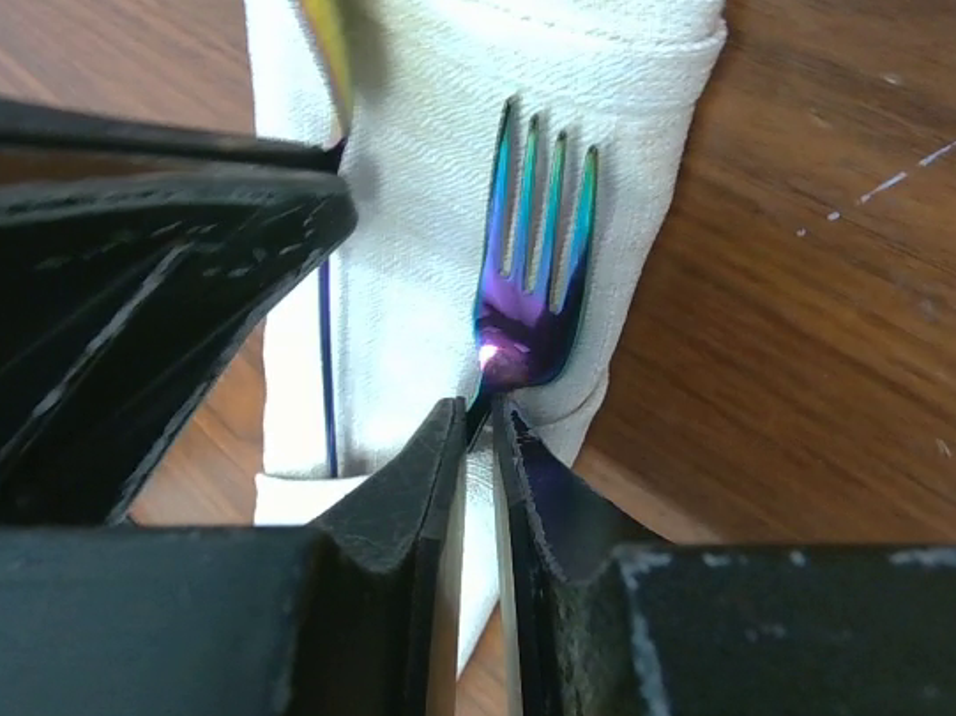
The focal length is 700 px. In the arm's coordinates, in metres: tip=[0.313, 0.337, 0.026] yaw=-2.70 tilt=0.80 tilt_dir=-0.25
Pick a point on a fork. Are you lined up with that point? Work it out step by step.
Fork: pixel (525, 327)
Going straight down, the gripper lands at: (479, 412)
Error right in the image: about 0.012 m
Error up in the image: about 0.024 m
Image right, in the arm's axes = (cos(yaw), sin(yaw)) = (cos(-2.70), sin(-2.70)) = (-0.904, -0.427)
Image up, in the arm's axes = (-sin(yaw), cos(yaw)) = (0.427, -0.904)
Move = error right * image right + error up * image up = 0.012 * (-0.904, -0.427) + 0.024 * (0.427, -0.904) = (-0.001, -0.027) m
Goal = tip + move = (0.313, 0.337) + (-0.001, -0.027) = (0.312, 0.310) m
Length of the move = sqrt((-0.001)^2 + (-0.027)^2) = 0.027 m
Lined up (within 0.02 m)? 0.027 >= 0.02, so no
